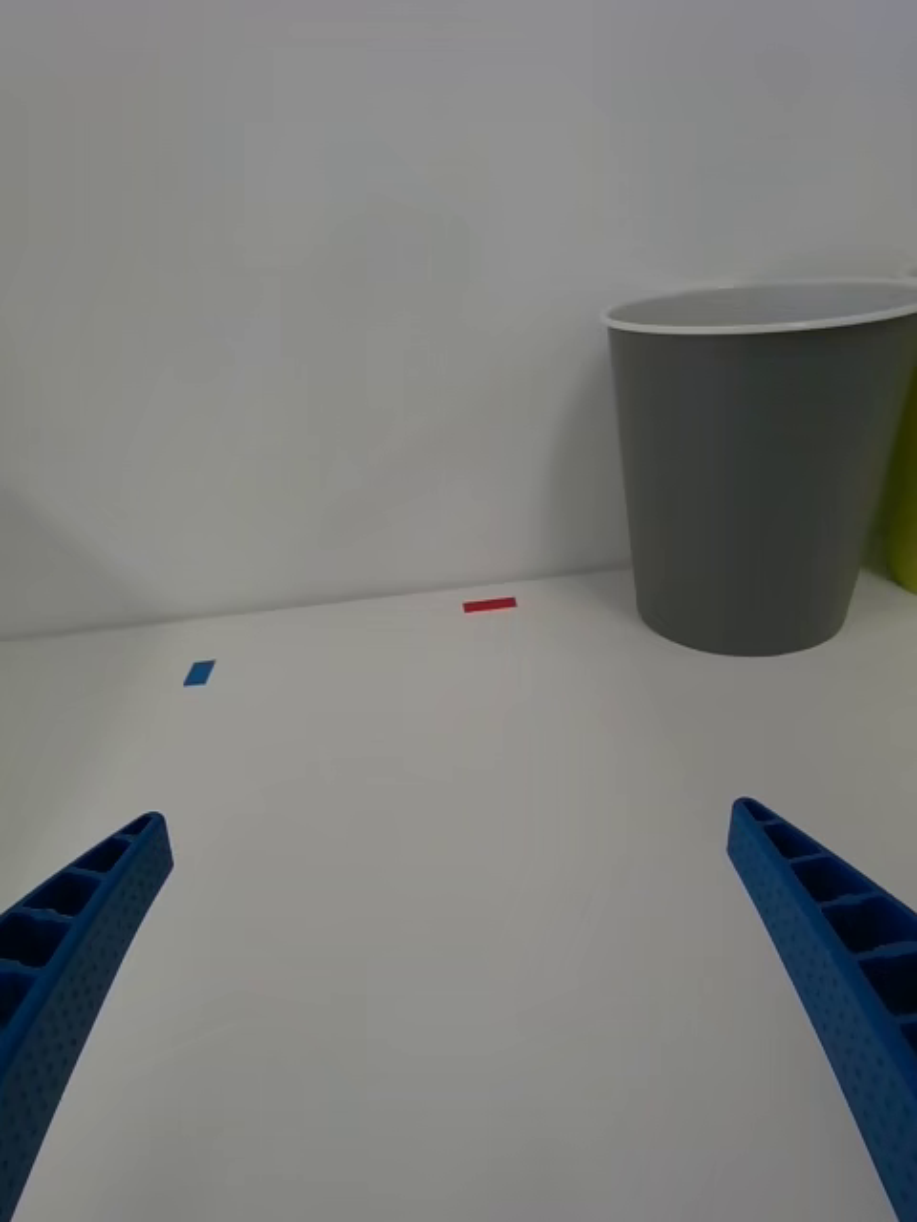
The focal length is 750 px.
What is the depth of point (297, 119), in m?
0.513
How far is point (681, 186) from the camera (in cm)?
54.5
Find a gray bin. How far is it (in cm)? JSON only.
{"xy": [755, 461], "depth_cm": 46.1}
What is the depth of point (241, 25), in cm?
48.7
